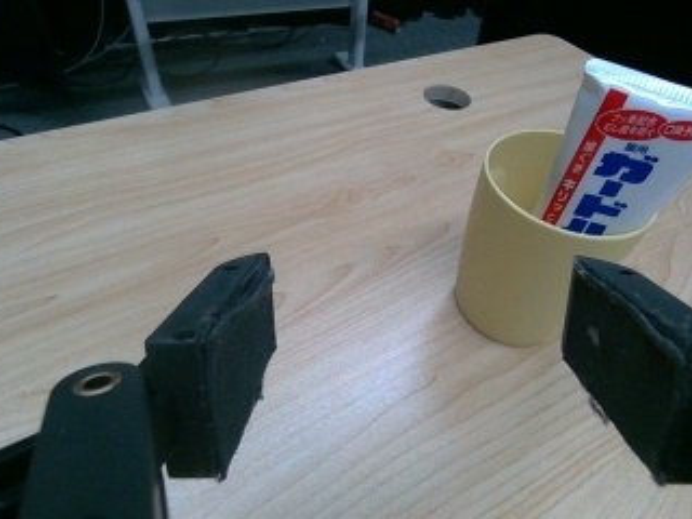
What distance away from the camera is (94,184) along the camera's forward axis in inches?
13.80

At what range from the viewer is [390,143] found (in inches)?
16.14

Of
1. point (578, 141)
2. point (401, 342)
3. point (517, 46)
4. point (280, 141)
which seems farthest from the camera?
point (517, 46)

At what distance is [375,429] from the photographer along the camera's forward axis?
240 millimetres

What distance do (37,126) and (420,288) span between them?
1.523 meters

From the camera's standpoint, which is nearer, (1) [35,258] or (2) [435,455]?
(2) [435,455]

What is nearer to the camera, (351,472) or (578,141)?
(578,141)

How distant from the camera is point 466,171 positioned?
1.280ft

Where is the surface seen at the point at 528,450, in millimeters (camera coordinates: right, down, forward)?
(94, 99, 235)

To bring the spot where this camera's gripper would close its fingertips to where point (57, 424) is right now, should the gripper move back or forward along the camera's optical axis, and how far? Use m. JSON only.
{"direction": "back", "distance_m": 0.055}

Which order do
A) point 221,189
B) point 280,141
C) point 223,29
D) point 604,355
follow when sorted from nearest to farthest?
point 604,355 < point 221,189 < point 280,141 < point 223,29

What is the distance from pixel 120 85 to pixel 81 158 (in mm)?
1435

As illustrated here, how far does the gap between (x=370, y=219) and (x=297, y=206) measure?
5.5 cm

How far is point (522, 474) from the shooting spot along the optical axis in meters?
0.227

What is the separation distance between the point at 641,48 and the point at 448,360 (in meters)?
0.812

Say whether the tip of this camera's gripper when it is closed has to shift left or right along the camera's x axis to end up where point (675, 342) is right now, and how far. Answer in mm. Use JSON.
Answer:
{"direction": "right", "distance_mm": 32}

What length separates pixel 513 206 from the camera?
20.8cm

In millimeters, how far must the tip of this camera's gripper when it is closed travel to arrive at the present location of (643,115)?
132

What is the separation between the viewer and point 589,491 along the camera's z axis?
223 mm

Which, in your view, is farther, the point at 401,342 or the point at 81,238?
the point at 81,238

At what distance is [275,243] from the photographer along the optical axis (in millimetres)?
323

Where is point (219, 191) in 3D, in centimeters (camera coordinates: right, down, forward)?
(-9.3, -5.0, 35.4)

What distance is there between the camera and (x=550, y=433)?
0.242m

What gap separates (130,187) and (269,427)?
213 mm

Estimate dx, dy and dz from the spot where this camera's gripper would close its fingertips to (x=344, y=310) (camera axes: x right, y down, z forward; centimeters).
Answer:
(-1.7, 2.4, 17.6)

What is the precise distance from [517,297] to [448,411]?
71 millimetres

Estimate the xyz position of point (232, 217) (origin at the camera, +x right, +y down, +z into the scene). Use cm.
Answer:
(-8.0, -3.0, 33.7)
